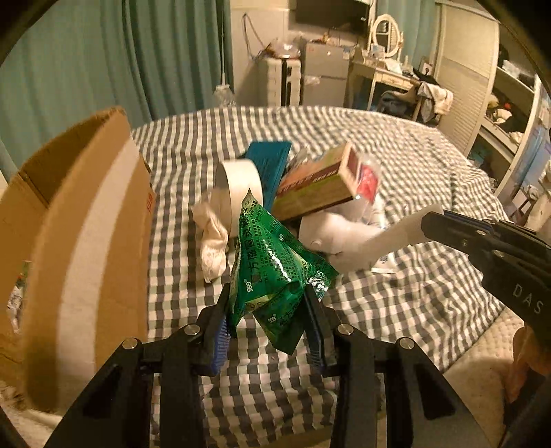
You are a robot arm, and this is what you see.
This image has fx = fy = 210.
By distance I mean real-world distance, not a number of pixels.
(1) What is the distance between pixel (269, 58) and pixel (209, 336), measured point to point?
Solution: I get 172.8 cm.
(2) Looking at this photo, is pixel (269, 58) or pixel (341, 89) farther from where the picture was taken?
Solution: It's pixel (341, 89).
(3) Work out how far pixel (110, 281) is from the camera's viewpoint.
Solution: The camera is 11.7 cm from pixel (110, 281).
(4) How far away does pixel (246, 63) sit from the point where this was shot?
Solution: It's about 140.5 cm away.
(5) At what distance from the camera does pixel (178, 140) appear?
Solution: Roughly 34.6 cm from the viewpoint.
(6) Pixel (437, 270) nearer to the lens than pixel (209, 336)? Reply YES or NO.
Solution: NO
(7) How distant is pixel (110, 281) from pixel (437, 270)?
Solution: Roughly 34.4 cm in a straight line.
(8) What is the direct line distance between pixel (178, 140) and pixel (341, 89)?
Solution: I'd say 166.6 cm.
